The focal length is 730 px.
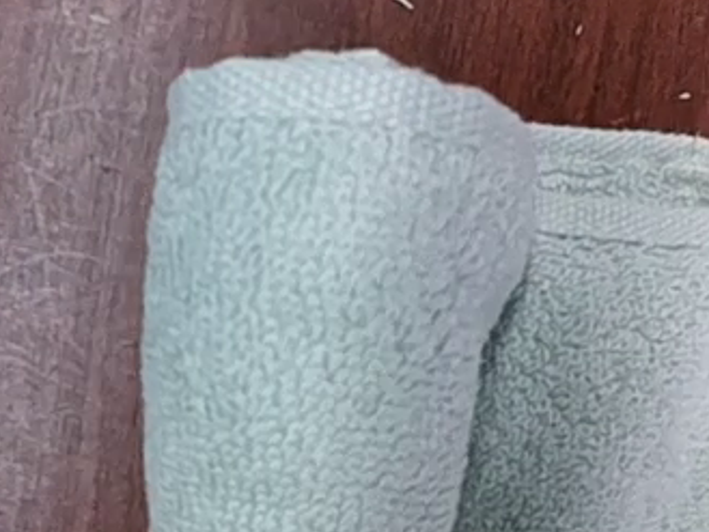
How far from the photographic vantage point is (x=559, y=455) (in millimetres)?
116

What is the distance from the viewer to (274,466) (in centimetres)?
7.1

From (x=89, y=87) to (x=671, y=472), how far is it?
119mm

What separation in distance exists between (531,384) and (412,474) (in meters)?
0.045

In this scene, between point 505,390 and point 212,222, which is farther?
point 505,390

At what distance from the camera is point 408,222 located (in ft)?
0.246

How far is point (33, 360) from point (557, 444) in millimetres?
86

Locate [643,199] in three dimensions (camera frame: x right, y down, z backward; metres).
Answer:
(0.049, -0.011, -0.117)

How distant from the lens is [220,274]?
0.240 ft

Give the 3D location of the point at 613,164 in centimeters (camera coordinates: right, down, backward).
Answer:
(4.3, -1.7, -11.6)

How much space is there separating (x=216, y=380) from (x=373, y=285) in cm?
1.9

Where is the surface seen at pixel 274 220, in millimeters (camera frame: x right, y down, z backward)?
(-8, -4, -72)

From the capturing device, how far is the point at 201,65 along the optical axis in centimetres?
10.9

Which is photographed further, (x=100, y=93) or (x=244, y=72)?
(x=100, y=93)

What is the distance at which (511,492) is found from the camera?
0.114 meters

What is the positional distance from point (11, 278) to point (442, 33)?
7.9 centimetres

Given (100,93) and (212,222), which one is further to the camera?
(100,93)

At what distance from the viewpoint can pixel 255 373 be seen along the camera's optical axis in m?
0.072

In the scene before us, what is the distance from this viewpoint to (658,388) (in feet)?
0.391

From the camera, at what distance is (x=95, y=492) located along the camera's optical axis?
0.361ft
